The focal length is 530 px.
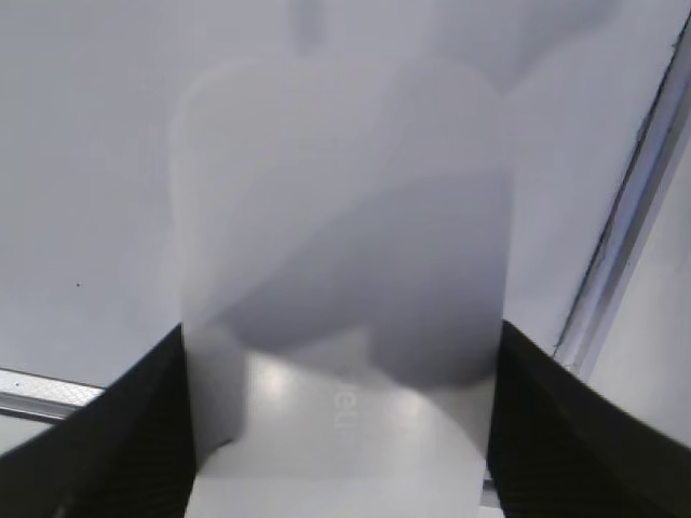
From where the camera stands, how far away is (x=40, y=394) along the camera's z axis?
226mm

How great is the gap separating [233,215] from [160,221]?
0.120m

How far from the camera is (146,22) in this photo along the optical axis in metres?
0.191

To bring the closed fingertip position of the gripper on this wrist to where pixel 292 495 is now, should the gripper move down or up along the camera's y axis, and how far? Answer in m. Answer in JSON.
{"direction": "down", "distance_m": 0.032}

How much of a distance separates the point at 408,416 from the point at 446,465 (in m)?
0.016

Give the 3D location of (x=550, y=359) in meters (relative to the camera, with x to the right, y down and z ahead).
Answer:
(0.036, 0.022, 0.096)

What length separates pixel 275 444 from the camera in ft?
0.377

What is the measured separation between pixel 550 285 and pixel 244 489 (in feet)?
0.540

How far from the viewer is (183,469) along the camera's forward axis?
0.098 m

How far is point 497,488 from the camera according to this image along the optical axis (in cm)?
10.5

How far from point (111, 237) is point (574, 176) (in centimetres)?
18.9

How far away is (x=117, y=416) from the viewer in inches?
3.17

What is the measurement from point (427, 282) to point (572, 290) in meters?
0.153

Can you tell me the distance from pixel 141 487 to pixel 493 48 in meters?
0.188

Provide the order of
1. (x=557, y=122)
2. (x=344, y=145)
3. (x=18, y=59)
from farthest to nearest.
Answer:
1. (x=557, y=122)
2. (x=18, y=59)
3. (x=344, y=145)

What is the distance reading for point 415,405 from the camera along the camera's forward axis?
0.115m

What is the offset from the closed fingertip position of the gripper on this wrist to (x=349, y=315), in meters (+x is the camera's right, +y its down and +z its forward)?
(0.001, -0.010, -0.014)

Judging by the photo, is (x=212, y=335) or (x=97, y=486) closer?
(x=97, y=486)

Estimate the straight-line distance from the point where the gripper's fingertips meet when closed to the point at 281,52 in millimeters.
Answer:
125

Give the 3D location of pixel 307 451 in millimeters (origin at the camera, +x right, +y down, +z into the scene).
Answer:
(-9, 46, 116)

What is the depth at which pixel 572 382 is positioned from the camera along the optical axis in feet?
0.290

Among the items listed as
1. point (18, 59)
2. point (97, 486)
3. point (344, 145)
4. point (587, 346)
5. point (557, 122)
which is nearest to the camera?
point (97, 486)

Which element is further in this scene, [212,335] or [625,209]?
[625,209]

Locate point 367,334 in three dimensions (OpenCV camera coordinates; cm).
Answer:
(0.4, 1.9, 10.9)

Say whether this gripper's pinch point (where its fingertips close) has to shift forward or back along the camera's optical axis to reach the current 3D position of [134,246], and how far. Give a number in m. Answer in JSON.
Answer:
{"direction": "forward", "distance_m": 0.090}

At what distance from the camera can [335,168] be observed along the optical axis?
100 millimetres

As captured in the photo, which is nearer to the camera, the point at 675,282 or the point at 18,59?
the point at 18,59
